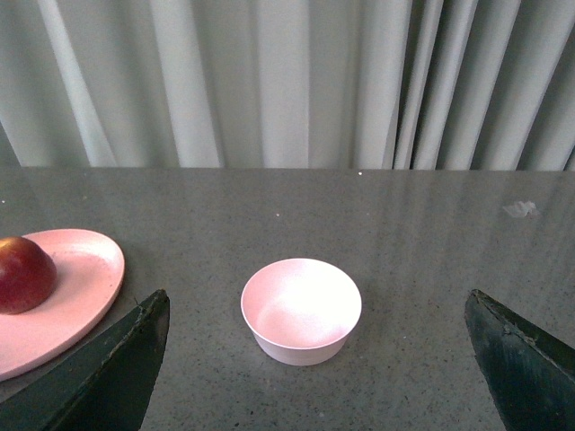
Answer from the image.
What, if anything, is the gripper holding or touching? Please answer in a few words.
Nothing
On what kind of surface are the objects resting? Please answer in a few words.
A dark grey, flat tabletop
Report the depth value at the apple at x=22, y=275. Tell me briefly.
Maybe 379 mm.
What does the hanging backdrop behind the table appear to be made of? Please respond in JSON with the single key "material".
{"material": "fabric"}
